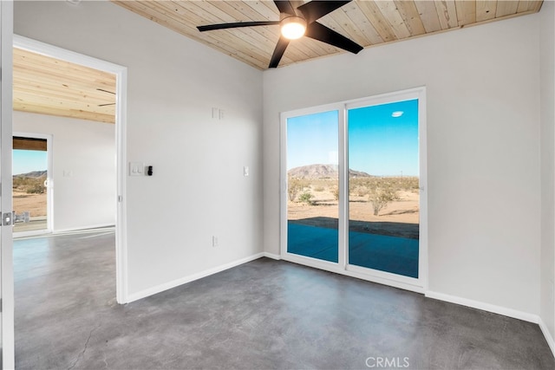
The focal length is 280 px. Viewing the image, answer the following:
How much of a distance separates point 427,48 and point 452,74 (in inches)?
15.7

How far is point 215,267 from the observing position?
353 cm

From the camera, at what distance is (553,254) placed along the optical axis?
2.02 meters

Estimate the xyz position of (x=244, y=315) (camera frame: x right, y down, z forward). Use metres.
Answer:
(-0.28, 1.15, 2.43)

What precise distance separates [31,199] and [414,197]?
7591 mm

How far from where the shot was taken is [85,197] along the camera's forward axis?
6.61 metres

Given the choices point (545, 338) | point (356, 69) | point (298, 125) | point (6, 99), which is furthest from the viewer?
point (298, 125)

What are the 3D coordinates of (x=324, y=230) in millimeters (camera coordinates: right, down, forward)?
(640, 611, 3758)

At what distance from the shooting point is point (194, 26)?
2.93 metres

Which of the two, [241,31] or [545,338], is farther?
[241,31]

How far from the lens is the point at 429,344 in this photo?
6.66 ft

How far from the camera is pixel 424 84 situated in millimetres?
2869

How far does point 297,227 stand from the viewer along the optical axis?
13.2 ft

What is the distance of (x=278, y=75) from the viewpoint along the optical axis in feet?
13.1

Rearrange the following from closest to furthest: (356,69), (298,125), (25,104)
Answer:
(356,69) < (298,125) < (25,104)

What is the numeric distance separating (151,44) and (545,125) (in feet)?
11.9

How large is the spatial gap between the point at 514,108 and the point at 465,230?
1.17 meters

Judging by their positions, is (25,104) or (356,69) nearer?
(356,69)

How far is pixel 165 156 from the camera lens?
2977mm

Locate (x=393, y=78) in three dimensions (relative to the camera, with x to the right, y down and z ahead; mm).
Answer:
(1273, -1173, 3051)

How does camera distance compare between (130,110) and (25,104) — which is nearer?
(130,110)

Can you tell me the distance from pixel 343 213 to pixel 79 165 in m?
6.31

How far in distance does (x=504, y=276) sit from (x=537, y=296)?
9.8 inches
